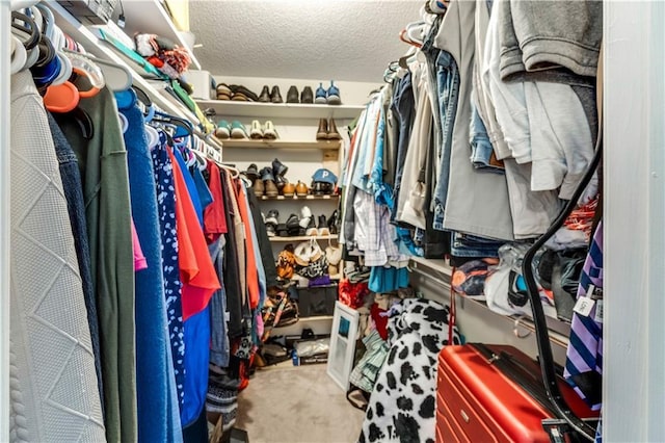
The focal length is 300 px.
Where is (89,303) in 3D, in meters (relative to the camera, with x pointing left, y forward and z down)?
(0.33, 0.41, 0.11)

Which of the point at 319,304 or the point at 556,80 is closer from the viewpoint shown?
the point at 556,80

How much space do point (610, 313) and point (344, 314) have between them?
2056 millimetres

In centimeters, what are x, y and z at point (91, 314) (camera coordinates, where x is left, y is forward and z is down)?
(33, 41, 13)

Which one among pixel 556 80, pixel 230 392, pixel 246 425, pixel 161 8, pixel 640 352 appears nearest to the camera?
pixel 640 352

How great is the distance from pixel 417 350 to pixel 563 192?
1.07 metres

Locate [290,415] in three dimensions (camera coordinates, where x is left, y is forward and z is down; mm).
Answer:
(254, 1820, 1172)

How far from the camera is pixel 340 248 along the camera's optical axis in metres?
2.58

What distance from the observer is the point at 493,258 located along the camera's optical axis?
3.10ft

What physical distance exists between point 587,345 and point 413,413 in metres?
1.07

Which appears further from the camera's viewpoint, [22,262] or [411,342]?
[411,342]

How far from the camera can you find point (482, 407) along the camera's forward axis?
76cm

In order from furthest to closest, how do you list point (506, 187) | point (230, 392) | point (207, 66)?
point (207, 66) > point (230, 392) > point (506, 187)

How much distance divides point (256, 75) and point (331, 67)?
0.66 metres

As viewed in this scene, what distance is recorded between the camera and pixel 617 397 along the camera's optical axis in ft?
1.10

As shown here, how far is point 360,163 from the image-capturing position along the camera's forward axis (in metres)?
1.55

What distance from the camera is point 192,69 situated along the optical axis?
198 centimetres

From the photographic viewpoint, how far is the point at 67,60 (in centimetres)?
43

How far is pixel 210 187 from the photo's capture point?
45.8 inches

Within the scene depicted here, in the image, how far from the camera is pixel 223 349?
105cm

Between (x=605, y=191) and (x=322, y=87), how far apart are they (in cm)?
244

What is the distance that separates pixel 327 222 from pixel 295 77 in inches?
50.5

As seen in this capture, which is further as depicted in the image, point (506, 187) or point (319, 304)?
point (319, 304)
